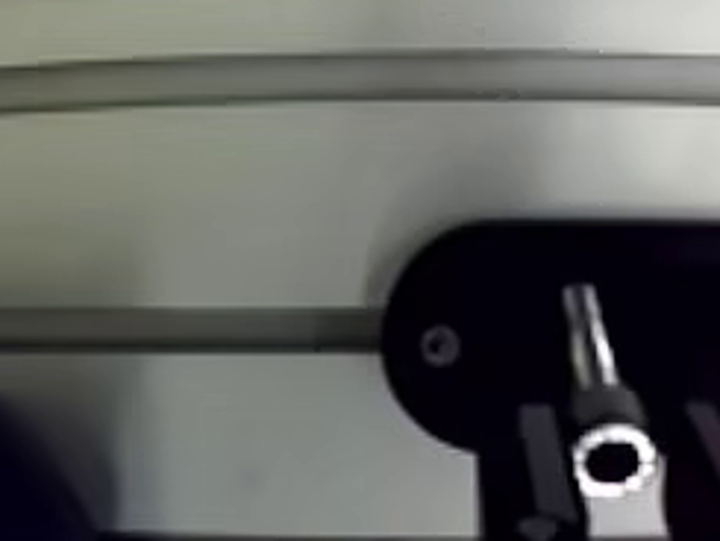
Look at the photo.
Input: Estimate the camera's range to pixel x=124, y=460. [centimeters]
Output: Approximately 23.4 centimeters
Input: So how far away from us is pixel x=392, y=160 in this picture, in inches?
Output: Approximately 8.5 inches
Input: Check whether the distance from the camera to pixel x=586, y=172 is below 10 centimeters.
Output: No
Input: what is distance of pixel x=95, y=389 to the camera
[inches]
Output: Approximately 9.1 inches
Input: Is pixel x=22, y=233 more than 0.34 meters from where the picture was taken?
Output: No
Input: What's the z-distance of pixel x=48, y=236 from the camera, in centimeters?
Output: Approximately 22.4 centimeters
